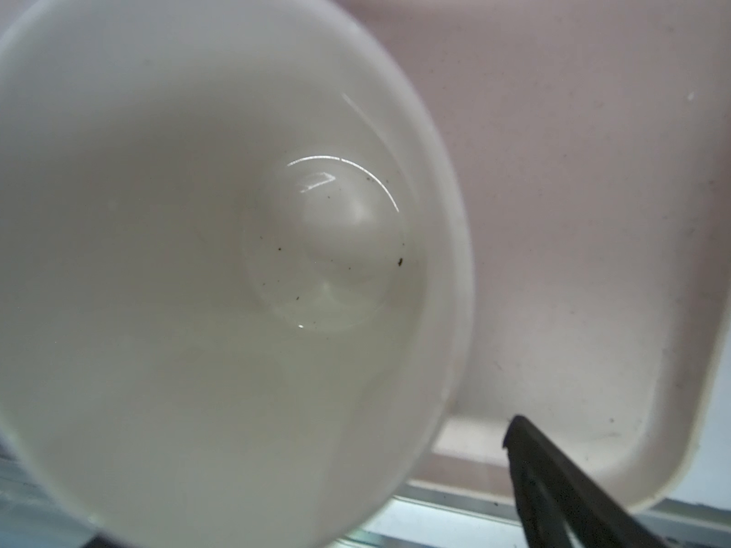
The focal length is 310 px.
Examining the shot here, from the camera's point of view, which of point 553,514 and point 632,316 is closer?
point 553,514

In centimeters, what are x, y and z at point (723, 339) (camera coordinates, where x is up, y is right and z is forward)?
(-2.1, 12.3, 10.4)

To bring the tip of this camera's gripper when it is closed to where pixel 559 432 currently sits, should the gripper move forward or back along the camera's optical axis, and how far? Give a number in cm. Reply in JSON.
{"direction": "forward", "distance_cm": 3.3}

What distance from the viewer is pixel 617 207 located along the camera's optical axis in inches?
4.35

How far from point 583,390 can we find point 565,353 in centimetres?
1.6

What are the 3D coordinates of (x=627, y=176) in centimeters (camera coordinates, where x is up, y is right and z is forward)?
(3.3, 9.6, 10.8)

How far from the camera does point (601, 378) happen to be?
0.403ft

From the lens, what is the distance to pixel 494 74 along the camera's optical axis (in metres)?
0.109

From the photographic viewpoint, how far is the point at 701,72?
3.89 inches

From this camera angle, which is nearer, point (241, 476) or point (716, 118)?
point (241, 476)

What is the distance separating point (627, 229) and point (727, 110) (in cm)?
4.6

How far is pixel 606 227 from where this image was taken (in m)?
0.113

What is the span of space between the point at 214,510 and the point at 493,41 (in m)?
0.154

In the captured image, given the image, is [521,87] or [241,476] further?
[521,87]

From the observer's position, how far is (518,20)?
0.105 meters

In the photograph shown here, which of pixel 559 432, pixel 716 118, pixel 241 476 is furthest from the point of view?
pixel 559 432

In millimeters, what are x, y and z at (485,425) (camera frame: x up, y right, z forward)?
(-61, 52, 135)

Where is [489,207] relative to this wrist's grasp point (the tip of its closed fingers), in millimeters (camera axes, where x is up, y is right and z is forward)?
(71, 48, 21)

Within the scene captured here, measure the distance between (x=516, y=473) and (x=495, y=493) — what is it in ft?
0.195

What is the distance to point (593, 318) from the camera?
0.119 metres

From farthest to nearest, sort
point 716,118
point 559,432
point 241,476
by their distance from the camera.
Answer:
1. point 559,432
2. point 716,118
3. point 241,476

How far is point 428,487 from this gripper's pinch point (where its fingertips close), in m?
0.069

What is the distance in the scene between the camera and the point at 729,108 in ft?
0.326

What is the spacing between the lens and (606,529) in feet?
0.190

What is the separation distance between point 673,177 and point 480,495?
0.463 ft

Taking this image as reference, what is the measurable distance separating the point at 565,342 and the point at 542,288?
0.023 metres

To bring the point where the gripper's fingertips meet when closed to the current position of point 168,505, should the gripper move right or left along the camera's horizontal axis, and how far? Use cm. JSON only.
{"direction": "left", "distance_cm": 4.2}
